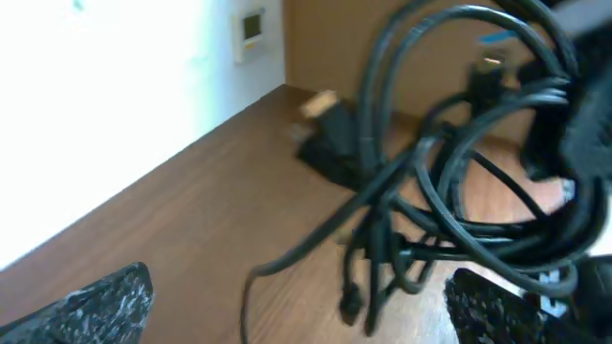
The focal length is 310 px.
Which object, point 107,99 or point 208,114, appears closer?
point 107,99

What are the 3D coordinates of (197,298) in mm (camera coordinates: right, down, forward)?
(-161, 186, 457)

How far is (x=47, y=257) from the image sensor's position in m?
0.509

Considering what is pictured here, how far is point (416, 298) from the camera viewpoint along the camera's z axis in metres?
0.460

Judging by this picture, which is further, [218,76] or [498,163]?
[218,76]

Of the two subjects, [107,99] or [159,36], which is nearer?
[107,99]

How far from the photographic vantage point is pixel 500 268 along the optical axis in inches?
4.95

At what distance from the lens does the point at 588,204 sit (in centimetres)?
12.9

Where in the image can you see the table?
(192, 210)

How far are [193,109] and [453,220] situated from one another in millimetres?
720

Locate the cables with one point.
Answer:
(449, 192)

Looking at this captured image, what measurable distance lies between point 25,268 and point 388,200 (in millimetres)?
628

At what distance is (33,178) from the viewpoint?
1.613 ft

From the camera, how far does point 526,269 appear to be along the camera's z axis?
131 mm

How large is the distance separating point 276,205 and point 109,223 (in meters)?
0.311

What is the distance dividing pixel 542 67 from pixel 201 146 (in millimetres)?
724

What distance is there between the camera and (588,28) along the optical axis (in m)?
0.142

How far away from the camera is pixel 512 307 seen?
0.070m

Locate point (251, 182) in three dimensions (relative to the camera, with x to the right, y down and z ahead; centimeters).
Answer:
(-11.6, 2.2, 66.2)
